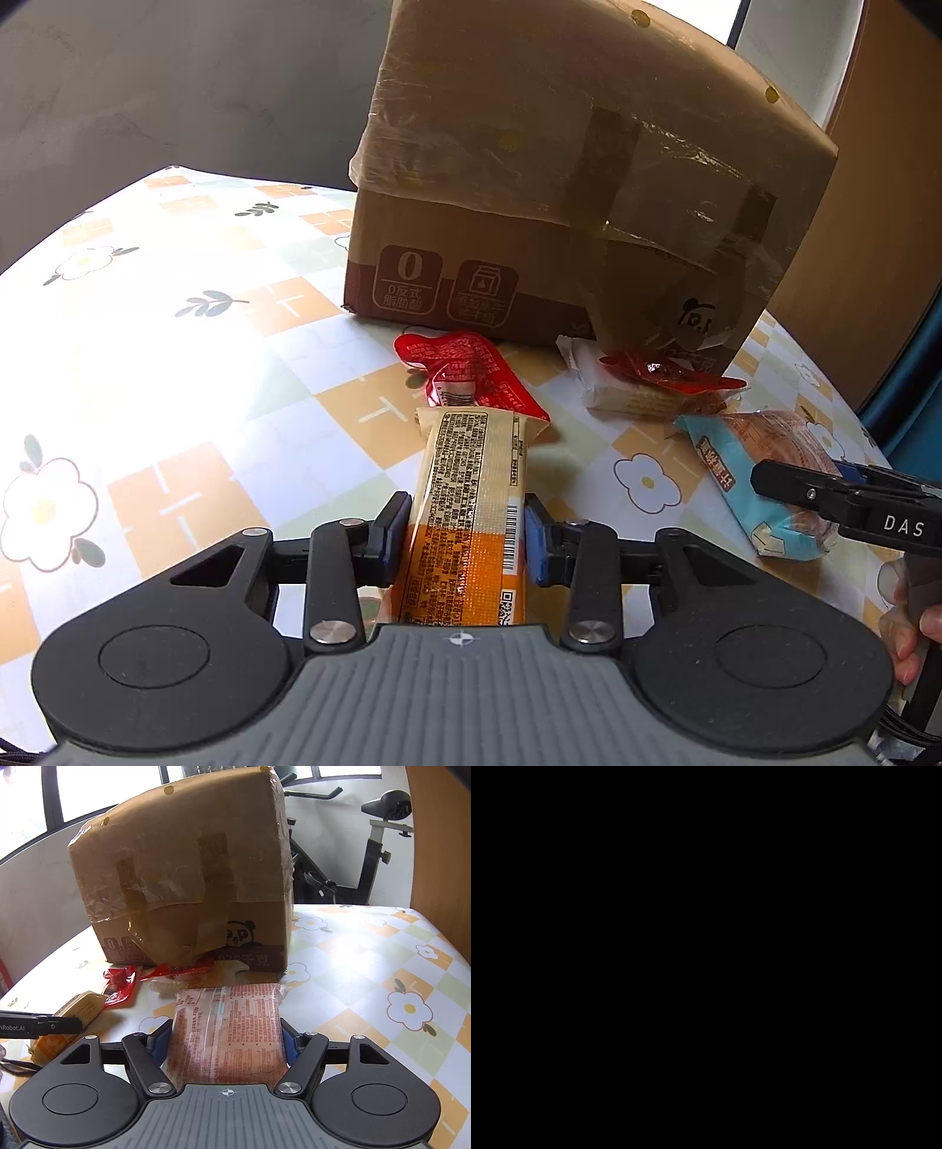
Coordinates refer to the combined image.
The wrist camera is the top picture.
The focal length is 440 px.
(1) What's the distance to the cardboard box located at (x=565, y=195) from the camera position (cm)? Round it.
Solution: 21 centimetres
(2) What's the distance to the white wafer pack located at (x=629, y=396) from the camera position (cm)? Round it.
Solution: 25 centimetres
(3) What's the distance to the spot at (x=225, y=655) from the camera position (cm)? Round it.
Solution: 5 centimetres
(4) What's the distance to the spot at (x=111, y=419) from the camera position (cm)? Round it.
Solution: 16 centimetres
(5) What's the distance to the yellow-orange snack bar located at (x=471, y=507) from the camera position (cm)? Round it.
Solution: 13 centimetres
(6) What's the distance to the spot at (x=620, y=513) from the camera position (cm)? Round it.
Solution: 20 centimetres
